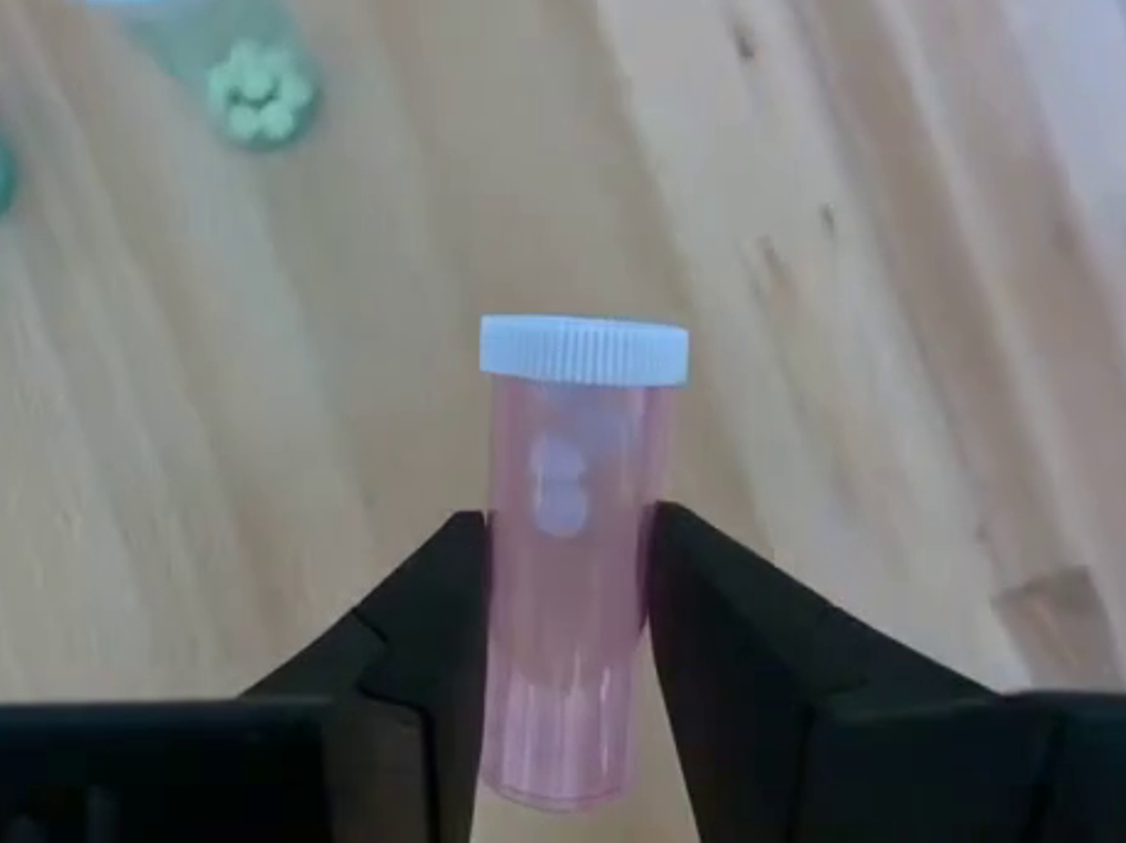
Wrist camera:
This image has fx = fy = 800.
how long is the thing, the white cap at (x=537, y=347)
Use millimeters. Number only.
23
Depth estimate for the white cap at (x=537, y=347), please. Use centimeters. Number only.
8.9
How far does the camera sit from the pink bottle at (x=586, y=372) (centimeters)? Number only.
8.8
